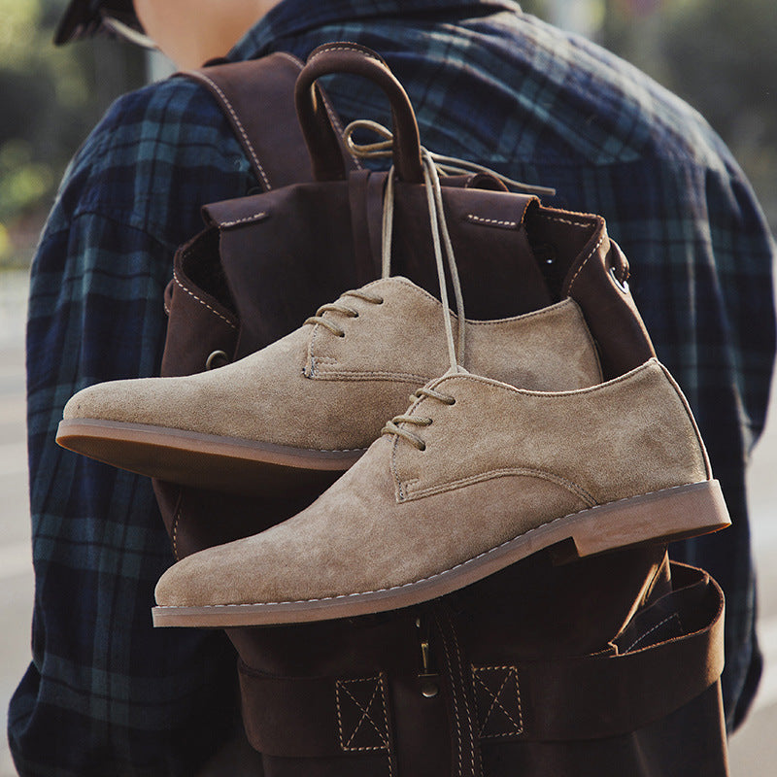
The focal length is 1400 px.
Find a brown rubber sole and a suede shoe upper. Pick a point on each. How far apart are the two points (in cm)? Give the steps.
Brown rubber sole: pixel (552, 534), depth ≈ 71.4 cm
Suede shoe upper: pixel (348, 370), depth ≈ 73.3 cm
Gap across the image ≈ 13.4 cm
Depth gap = 73.3 − 71.4 = 1.9 cm
Straight-line distance = √(gap across the image² + depth gap²) = √(13.4² + 1.9²) = 13.5 cm
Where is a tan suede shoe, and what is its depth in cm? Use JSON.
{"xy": [464, 503], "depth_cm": 70.7}
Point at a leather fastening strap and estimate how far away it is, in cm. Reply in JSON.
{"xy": [512, 689], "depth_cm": 75.8}
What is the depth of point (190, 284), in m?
0.768
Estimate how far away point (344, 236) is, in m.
0.793
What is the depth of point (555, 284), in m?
0.760
